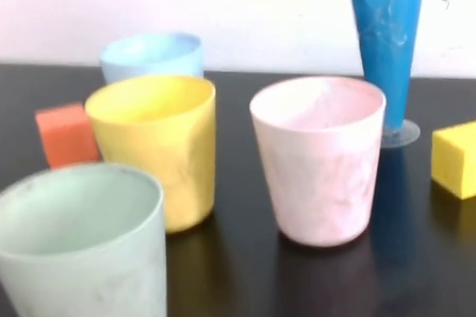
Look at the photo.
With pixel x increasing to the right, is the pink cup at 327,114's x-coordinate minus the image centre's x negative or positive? positive
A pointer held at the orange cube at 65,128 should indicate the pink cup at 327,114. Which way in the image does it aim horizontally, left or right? right
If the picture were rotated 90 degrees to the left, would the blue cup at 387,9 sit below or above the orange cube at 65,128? above
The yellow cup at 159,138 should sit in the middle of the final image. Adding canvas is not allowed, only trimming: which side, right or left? right
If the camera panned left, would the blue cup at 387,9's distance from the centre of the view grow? yes
